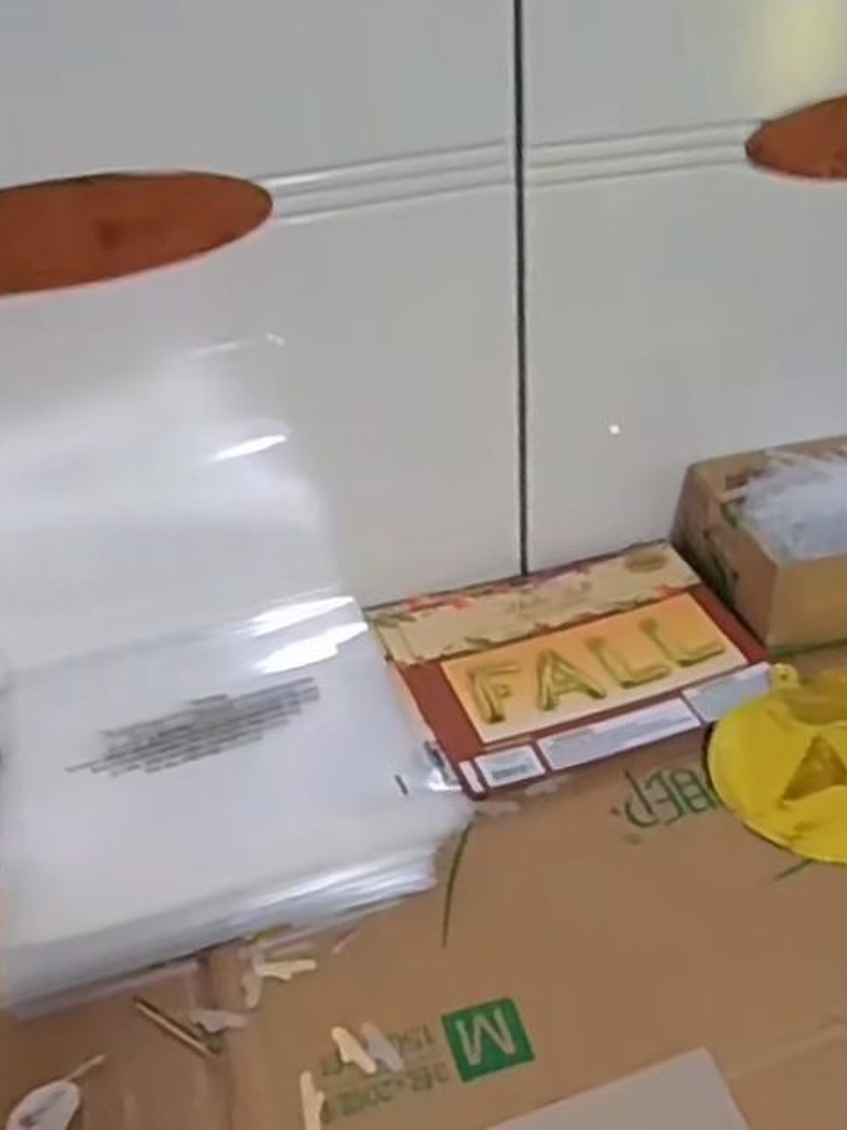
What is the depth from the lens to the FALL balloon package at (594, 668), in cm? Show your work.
Edge pixels: (413, 714), (732, 614)
Physical span parallel to the image plane ≈ 20.1 cm
Span in the image = √((732 − 413)² + (714 − 614)²) = 334 px
Focal length ≈ 1140 px
Distance from the camera = focal length × physical span ÷ span in the image = 1140 × 20.1 ÷ 334 = 68.6 cm
